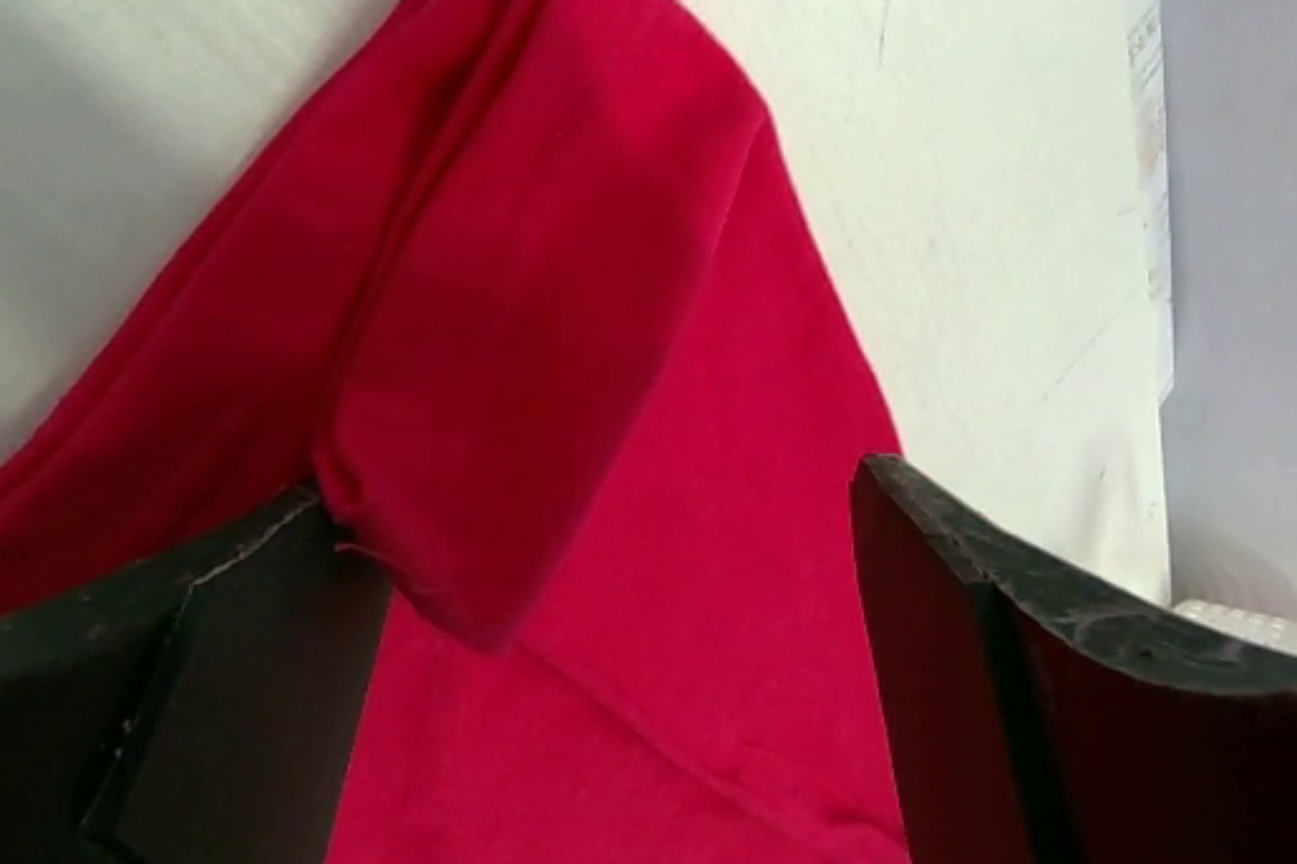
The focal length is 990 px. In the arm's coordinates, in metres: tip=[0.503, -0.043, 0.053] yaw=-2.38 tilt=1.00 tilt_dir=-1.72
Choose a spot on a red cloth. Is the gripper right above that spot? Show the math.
Red cloth: at (512, 295)
Where the gripper would land: (615, 470)
Error right in the picture ≈ -0.006 m
Error up in the picture ≈ 0.026 m
Picture right, in the arm's axes = (cos(yaw), sin(yaw)) = (cos(-2.38), sin(-2.38)) = (-0.724, -0.690)
Picture up, in the arm's axes = (-sin(yaw), cos(yaw)) = (0.690, -0.724)
Move = error right × picture right + error up × picture up = -0.006 × (-0.724, -0.690) + 0.026 × (0.690, -0.724) = (0.022, -0.015) m
Goal = tip + move = (0.503, -0.043) + (0.022, -0.015) = (0.525, -0.058) m
Distance to move = √(0.022² + (-0.015)²) = 0.027 m
Lined up (within 0.02 m)? 0.027 ≥ 0.02, so no
